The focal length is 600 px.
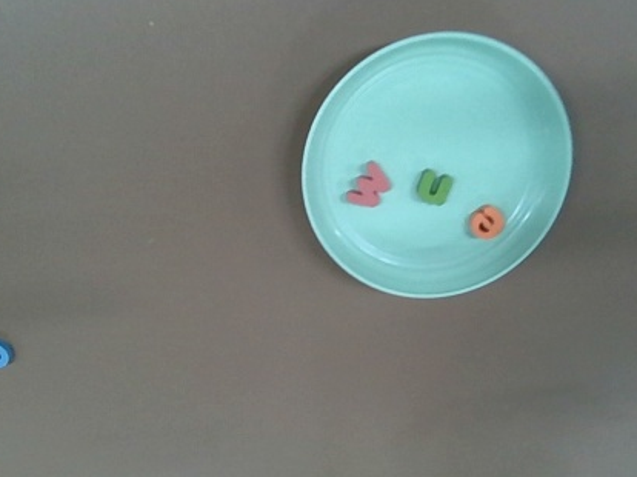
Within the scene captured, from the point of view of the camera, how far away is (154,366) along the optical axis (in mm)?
525

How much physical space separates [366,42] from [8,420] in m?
0.461

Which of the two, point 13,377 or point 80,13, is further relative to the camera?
point 13,377

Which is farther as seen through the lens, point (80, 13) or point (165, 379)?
point (165, 379)

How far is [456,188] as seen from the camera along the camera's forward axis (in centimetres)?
46.7

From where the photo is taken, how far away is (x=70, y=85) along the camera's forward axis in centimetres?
43.8

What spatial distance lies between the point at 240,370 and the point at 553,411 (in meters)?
0.297

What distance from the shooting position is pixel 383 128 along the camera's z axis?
449 mm

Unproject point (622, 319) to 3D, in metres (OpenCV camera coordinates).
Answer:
(0.268, 0.071, 0.514)

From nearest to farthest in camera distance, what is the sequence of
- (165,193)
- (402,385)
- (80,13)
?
(80,13)
(165,193)
(402,385)

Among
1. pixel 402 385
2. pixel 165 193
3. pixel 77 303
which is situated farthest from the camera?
pixel 402 385

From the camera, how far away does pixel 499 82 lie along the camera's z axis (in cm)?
43.5

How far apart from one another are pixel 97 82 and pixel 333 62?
16.9cm

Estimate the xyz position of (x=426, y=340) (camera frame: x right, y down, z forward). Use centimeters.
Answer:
(9.6, 9.1, 51.9)

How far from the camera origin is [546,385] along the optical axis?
538 millimetres

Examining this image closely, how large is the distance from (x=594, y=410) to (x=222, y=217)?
390 mm

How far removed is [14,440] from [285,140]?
0.386 metres

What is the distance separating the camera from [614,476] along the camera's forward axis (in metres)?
0.580

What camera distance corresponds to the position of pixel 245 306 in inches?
19.86

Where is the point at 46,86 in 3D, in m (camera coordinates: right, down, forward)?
(-0.195, -0.108, 0.438)

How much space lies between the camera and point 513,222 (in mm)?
471

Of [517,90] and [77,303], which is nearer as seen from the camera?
[517,90]

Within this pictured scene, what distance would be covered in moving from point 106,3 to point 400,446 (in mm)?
449
